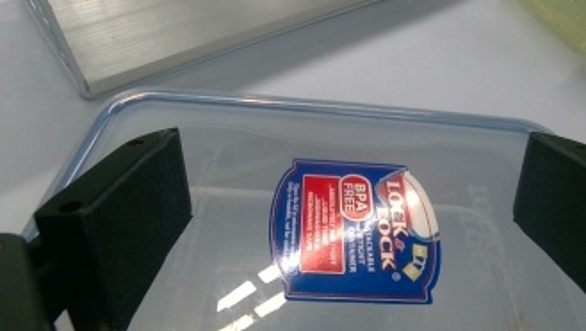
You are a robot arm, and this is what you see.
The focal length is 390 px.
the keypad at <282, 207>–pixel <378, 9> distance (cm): not in this picture
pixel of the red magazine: not in view
camera range to the blue-and-red label (cm): 12.0
